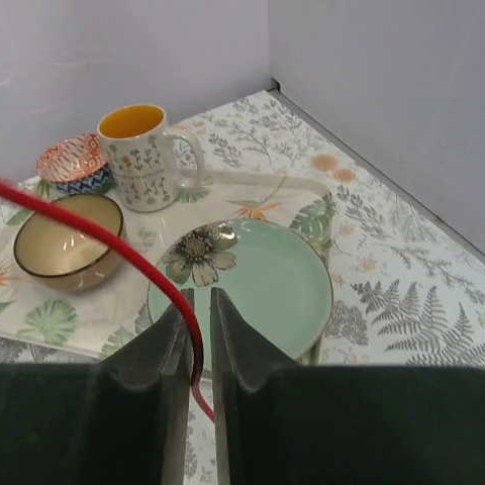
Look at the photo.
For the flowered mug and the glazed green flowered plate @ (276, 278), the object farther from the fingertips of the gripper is the flowered mug.
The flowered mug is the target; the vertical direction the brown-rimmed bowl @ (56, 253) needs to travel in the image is up.
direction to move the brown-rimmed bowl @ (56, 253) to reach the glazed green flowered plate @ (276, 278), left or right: right
